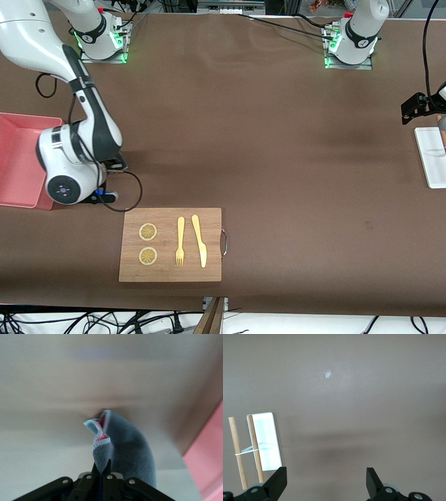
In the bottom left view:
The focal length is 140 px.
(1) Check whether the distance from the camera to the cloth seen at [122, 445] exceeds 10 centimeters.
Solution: yes
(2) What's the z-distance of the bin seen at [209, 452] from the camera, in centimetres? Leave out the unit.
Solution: 25.4
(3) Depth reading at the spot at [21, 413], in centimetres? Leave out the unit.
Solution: 21.0
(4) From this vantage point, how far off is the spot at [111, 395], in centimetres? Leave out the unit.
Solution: 21.0
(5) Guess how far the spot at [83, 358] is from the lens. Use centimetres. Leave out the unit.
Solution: 17.3
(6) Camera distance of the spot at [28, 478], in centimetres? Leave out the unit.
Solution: 31.3
